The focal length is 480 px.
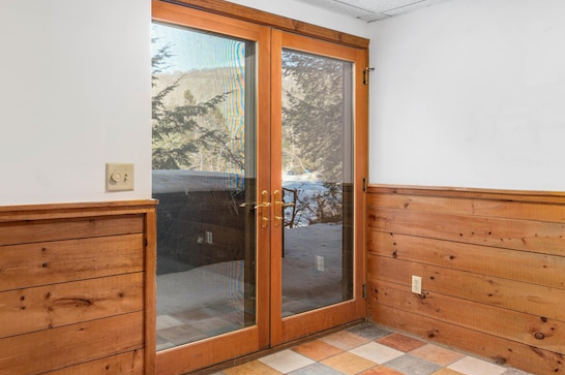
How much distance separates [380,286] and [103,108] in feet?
8.15

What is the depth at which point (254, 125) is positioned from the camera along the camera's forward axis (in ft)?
9.88

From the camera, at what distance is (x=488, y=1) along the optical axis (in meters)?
3.07

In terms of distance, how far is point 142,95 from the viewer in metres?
2.26

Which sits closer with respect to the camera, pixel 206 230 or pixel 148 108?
pixel 148 108

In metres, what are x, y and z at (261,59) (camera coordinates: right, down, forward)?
(-0.14, -0.82, 3.01)

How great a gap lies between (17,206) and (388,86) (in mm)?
2686

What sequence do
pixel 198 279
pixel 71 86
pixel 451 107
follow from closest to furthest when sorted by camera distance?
pixel 71 86, pixel 198 279, pixel 451 107

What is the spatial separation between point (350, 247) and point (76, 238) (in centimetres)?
216

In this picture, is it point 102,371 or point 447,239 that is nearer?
point 102,371

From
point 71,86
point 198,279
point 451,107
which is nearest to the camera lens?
point 71,86

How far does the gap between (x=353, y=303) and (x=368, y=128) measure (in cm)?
136

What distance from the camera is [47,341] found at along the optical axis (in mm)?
2008

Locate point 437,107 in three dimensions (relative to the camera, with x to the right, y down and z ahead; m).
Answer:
(1.08, -0.56, 3.36)

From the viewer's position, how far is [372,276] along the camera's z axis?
3.76 m

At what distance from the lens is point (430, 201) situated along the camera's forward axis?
3.38 m

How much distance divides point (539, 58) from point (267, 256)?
204cm

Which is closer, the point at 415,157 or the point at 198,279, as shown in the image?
the point at 198,279

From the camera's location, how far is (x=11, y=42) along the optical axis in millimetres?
1879

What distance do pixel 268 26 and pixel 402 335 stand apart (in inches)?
93.6

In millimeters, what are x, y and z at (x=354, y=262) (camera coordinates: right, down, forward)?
(550, 579, 3693)

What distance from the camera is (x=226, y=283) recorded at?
291cm

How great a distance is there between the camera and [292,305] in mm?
3315
